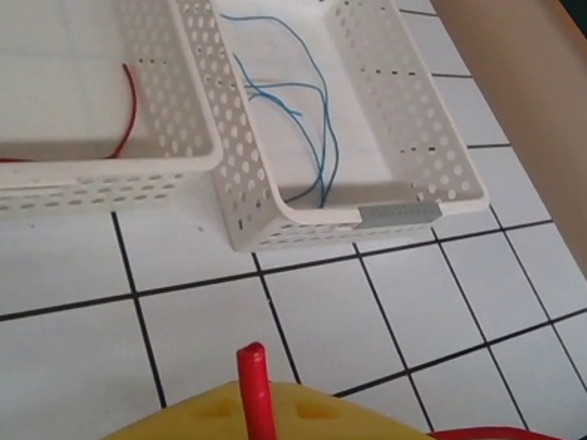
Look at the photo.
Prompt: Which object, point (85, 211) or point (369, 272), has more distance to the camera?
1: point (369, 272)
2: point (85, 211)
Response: 1

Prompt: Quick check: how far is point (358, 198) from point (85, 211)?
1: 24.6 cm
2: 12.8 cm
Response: 1

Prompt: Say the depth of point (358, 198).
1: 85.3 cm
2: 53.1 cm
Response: 2

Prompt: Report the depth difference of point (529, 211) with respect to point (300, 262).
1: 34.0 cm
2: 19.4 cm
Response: 2

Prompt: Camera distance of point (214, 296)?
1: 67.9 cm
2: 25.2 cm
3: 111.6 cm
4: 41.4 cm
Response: 4

